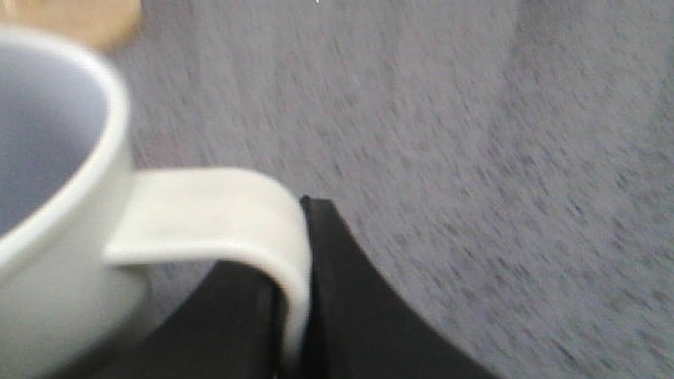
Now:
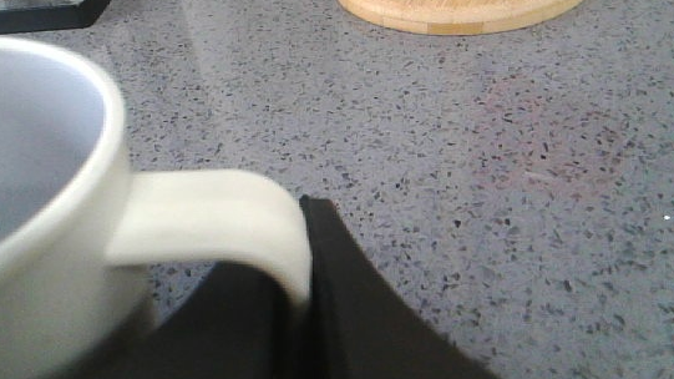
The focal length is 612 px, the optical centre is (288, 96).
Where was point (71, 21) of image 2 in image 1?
out of view
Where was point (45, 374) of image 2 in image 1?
on the gripper
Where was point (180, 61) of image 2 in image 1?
out of view
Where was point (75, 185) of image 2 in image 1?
on the gripper
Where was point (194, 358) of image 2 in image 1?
on the gripper
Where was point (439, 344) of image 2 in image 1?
on the gripper
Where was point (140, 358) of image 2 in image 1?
on the gripper
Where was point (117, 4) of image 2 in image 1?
out of view
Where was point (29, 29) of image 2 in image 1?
out of view
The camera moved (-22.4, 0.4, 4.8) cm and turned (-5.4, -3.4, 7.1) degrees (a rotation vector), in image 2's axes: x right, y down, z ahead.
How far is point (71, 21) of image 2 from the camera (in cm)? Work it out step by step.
Same point in image 1: out of view, so can't triangulate
Estimated depth ≈ 33.3 cm
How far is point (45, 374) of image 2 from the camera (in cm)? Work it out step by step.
Same point in image 1: it moves with the camera, so can't triangulate
Estimated depth ≈ 7.1 cm
